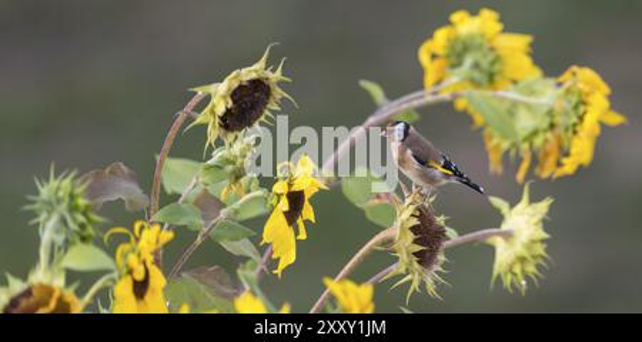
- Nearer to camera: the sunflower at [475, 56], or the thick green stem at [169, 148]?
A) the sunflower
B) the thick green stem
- B) the thick green stem
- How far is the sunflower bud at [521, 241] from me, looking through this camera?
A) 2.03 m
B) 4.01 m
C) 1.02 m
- A) 2.03 m
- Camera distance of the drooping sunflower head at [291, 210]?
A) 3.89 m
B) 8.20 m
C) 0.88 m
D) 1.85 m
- D) 1.85 m
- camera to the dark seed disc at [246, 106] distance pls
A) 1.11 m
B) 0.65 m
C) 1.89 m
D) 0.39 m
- C) 1.89 m
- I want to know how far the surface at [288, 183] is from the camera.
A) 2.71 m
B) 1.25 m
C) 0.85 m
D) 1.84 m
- D) 1.84 m
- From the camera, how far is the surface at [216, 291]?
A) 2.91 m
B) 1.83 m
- B) 1.83 m
